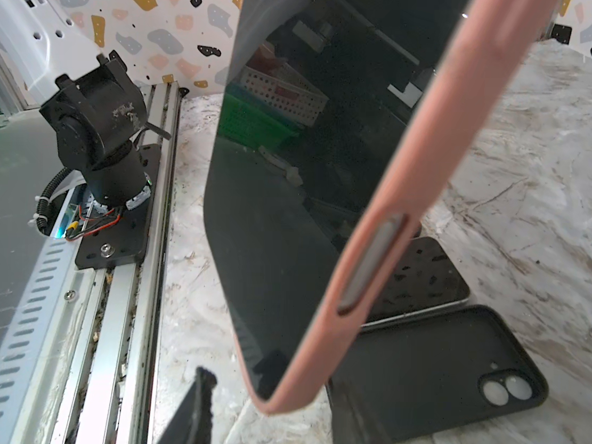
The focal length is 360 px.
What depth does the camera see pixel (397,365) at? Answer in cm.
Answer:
28.9 cm.
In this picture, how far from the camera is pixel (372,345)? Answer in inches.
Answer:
11.8 in.
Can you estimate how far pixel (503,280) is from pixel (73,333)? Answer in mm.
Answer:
387 mm.
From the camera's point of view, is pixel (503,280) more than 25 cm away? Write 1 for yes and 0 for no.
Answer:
1
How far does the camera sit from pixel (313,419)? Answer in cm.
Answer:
26.9 cm.
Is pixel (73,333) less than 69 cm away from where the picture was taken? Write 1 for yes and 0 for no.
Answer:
1
